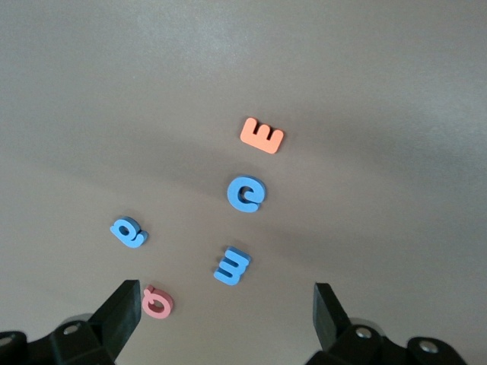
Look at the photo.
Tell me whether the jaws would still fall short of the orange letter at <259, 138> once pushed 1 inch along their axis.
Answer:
yes
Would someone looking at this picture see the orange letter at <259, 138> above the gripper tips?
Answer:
Yes.
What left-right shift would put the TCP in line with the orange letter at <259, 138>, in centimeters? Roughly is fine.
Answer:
Seen from the wrist camera, the orange letter at <259, 138> is offset from the fingertips by 2 centimeters right.
